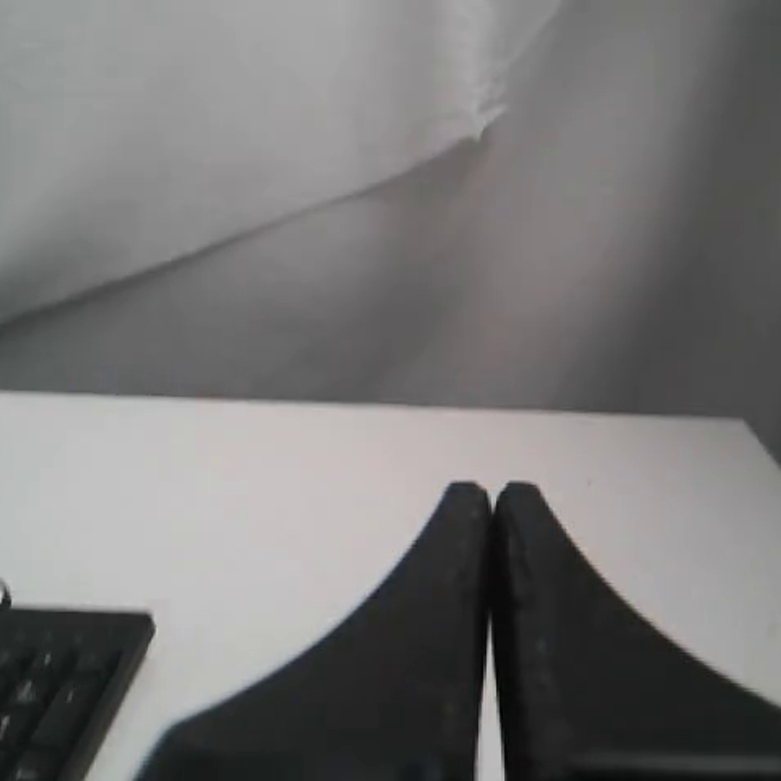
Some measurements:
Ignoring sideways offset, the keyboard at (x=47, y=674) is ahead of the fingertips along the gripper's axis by 19.4 cm.
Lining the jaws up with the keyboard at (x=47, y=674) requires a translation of 19.5 cm left and 18.8 cm down.
